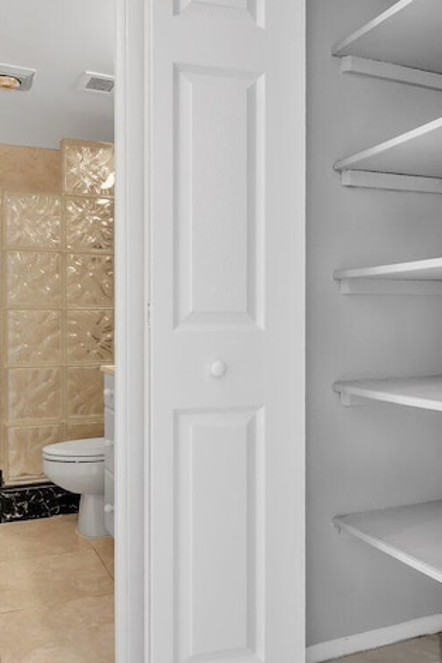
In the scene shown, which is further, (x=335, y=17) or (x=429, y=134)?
(x=335, y=17)

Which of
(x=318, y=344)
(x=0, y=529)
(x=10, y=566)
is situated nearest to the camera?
(x=318, y=344)

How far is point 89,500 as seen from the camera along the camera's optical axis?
10.5ft

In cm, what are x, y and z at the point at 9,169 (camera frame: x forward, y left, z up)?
(411, 143, 109)

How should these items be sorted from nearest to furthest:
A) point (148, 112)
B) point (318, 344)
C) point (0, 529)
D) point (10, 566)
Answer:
point (148, 112) → point (318, 344) → point (10, 566) → point (0, 529)

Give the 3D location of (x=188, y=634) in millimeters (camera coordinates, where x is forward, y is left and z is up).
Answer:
(1531, 84, -754)

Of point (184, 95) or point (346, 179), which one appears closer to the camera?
point (184, 95)

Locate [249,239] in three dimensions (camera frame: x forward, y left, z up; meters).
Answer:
(1.60, -0.07, 0.24)

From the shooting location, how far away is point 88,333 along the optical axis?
165 inches

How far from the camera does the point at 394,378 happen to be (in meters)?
2.11

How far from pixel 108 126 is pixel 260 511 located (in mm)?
2964

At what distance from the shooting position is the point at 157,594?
4.92ft

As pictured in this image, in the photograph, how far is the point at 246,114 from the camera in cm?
160

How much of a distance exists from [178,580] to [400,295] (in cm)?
118

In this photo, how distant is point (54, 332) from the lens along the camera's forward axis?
4110mm

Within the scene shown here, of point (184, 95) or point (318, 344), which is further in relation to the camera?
point (318, 344)

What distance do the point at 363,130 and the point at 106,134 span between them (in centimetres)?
240

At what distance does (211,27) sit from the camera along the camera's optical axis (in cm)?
155

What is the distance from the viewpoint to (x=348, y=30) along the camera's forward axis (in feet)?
6.62

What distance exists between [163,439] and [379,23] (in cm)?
128

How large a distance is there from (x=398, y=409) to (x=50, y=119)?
2753 mm

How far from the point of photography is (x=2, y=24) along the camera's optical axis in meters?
2.61

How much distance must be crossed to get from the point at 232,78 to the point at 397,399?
939 millimetres
